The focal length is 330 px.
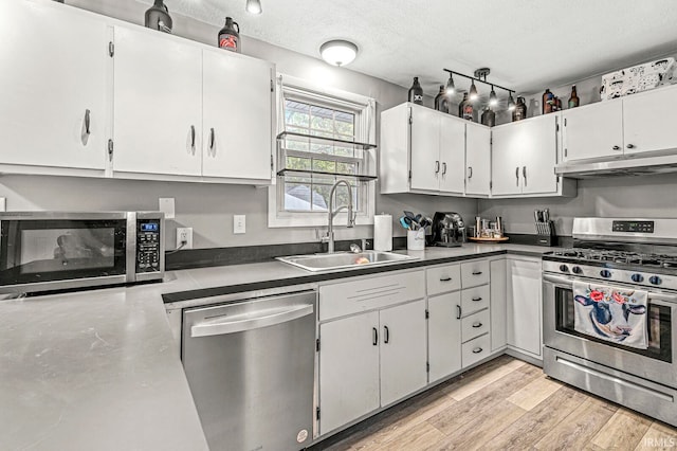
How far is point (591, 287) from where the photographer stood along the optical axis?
2.26 m

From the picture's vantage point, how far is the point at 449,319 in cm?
241

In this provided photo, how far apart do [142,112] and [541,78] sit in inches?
125

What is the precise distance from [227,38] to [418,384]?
8.02 ft

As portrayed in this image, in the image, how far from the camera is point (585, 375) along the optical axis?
233 cm

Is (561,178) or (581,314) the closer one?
(581,314)

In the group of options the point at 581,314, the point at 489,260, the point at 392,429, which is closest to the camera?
the point at 392,429

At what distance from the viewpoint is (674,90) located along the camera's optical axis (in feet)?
7.48

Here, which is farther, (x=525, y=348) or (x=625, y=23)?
(x=525, y=348)

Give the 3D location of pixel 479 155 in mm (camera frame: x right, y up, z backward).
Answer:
(1389, 692, -3281)

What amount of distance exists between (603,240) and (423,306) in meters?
1.73

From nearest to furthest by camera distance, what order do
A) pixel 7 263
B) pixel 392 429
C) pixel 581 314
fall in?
pixel 7 263 → pixel 392 429 → pixel 581 314

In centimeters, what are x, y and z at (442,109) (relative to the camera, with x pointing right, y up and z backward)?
(97, 107, -309)

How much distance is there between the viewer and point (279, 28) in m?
2.14

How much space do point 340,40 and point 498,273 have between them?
2206mm

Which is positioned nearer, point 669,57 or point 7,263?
point 7,263

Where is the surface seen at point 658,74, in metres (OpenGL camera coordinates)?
(2.29, 1.08, -2.39)

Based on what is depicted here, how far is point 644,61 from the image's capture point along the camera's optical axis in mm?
2623

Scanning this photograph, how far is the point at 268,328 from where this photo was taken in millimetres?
1579

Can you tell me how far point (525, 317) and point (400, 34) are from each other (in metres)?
2.39

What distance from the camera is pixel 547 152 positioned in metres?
2.97

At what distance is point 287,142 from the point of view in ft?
7.97

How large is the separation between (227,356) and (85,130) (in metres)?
1.21
